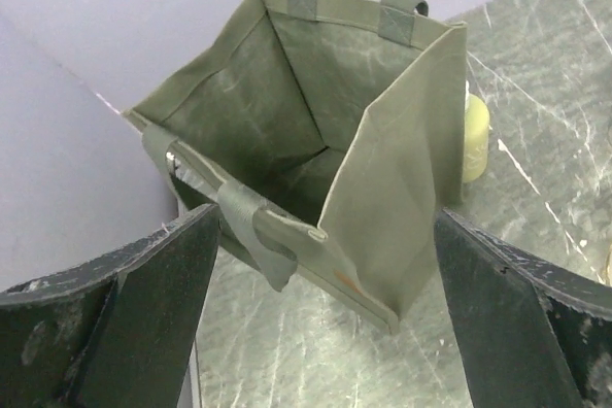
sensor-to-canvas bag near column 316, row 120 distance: 583 mm
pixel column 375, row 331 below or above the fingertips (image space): below
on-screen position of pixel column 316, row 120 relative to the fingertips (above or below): above
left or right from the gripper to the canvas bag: left
